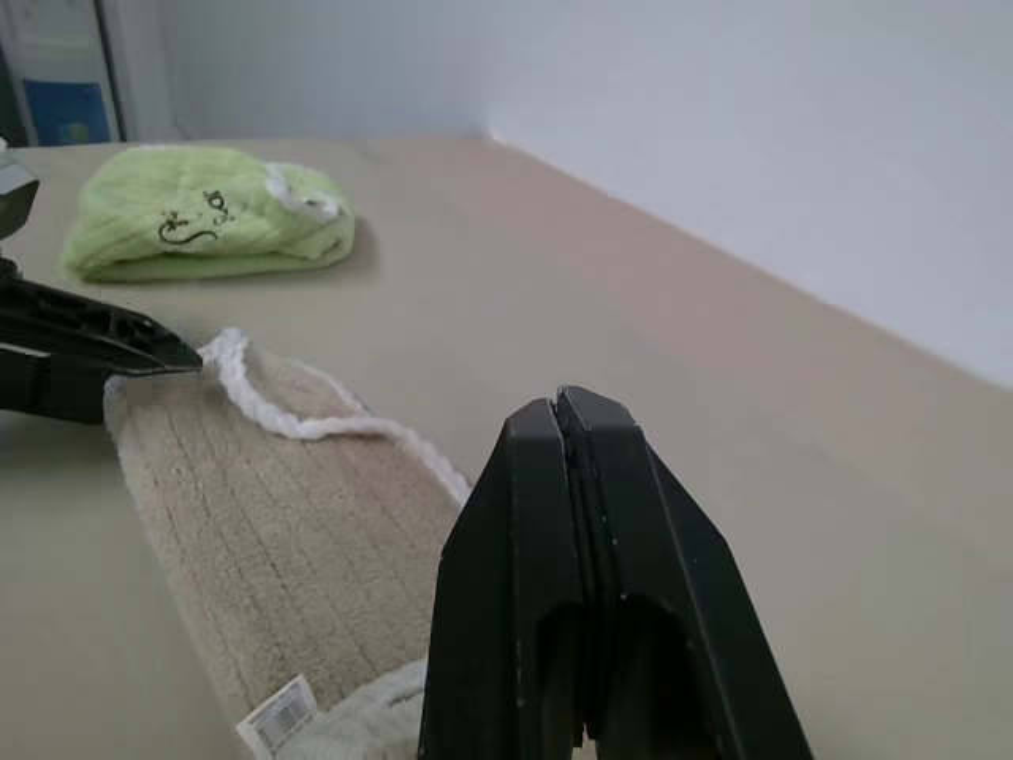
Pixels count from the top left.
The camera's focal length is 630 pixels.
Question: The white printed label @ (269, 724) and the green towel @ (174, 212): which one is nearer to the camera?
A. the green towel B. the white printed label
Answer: B

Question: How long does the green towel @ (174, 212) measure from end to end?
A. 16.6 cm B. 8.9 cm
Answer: A

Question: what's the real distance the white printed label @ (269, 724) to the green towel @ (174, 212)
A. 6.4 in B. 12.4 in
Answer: B

